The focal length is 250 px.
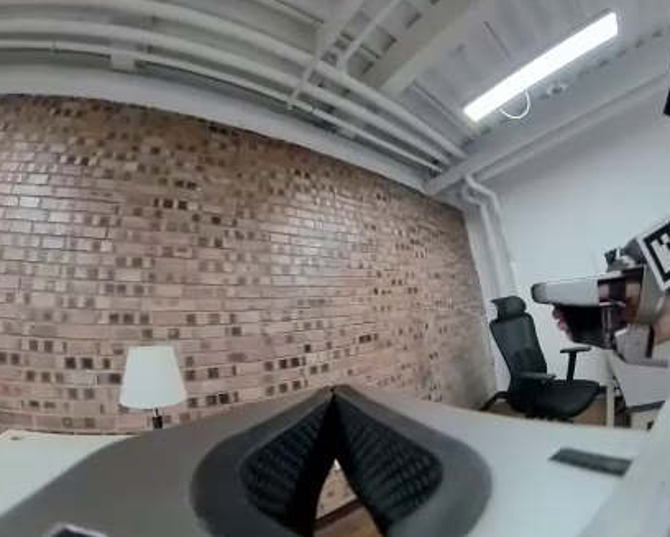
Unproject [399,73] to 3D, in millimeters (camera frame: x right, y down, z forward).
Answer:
(416, -1208, 1278)

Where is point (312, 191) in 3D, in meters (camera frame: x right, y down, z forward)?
(-0.133, -0.475, 1.472)

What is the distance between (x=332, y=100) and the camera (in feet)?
4.285

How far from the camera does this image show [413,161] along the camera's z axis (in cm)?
227.7

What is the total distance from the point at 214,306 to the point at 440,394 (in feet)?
5.686

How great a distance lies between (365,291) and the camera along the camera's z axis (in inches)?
59.86

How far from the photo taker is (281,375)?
1085mm

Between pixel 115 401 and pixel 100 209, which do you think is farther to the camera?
pixel 100 209

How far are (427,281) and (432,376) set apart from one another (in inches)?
29.24

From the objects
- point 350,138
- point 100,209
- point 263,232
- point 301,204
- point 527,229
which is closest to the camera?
point 100,209

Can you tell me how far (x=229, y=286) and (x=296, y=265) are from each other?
372 millimetres

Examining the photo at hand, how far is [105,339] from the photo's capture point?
2.288 feet

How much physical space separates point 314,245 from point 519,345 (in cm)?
155.3

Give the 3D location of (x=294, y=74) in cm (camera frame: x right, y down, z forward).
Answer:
(-25.5, -131.0, 139.8)

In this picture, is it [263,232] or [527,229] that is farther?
[527,229]

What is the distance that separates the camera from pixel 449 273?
2194 mm

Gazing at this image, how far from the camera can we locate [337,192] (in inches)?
62.79

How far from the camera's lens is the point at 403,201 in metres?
2.040

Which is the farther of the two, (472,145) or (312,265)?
(472,145)

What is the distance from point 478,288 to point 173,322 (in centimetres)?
279.2

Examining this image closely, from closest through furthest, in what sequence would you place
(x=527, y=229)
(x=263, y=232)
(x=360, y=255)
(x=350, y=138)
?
(x=263, y=232)
(x=360, y=255)
(x=350, y=138)
(x=527, y=229)

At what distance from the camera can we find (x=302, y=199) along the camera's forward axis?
1.414 m

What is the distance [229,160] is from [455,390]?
2.345 metres
